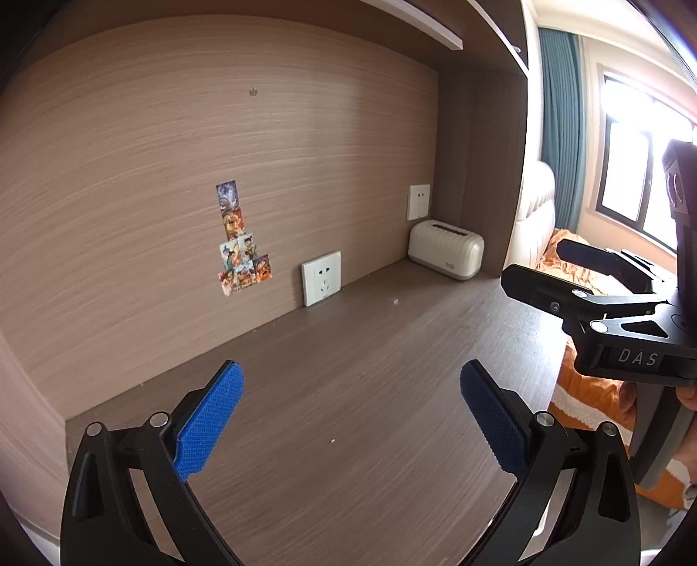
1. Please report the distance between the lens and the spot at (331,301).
About 50.3 centimeters.
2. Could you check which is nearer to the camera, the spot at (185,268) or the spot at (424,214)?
The spot at (185,268).
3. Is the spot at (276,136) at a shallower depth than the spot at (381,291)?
Yes.
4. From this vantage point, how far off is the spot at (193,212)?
About 28.9 centimeters.
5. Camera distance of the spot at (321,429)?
About 28.1 centimeters.
